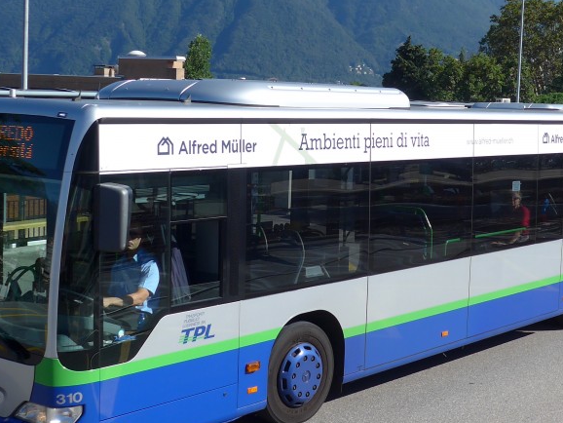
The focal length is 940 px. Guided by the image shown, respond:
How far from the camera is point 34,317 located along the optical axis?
626 cm

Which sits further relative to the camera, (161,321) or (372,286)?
(372,286)

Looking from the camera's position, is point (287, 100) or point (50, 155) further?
point (287, 100)

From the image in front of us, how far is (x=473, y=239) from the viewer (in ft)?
32.3

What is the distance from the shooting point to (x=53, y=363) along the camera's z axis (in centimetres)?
615

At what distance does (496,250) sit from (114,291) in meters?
5.17

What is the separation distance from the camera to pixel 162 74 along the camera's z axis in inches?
3129

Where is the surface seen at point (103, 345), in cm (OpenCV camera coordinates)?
(-118, 89, 629)

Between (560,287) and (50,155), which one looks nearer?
(50,155)

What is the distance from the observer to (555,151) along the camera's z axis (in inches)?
440

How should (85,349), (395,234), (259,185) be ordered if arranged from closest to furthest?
(85,349), (259,185), (395,234)

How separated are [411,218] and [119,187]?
3.77 metres

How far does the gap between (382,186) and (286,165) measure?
51.4 inches

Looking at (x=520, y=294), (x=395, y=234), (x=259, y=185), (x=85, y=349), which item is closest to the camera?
(x=85, y=349)

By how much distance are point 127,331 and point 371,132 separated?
324cm

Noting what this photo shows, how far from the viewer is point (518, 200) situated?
10.6m

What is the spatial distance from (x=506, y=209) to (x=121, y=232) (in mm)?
5551

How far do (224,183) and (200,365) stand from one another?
138 centimetres

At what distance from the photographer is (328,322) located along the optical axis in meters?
8.25

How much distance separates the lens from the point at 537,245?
35.7 feet

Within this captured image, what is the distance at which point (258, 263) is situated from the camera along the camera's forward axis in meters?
7.45

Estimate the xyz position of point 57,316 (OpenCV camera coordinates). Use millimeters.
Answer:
(-1455, 681, 6162)

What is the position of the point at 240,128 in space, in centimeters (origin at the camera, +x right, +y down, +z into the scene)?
(-32, -65, 735)
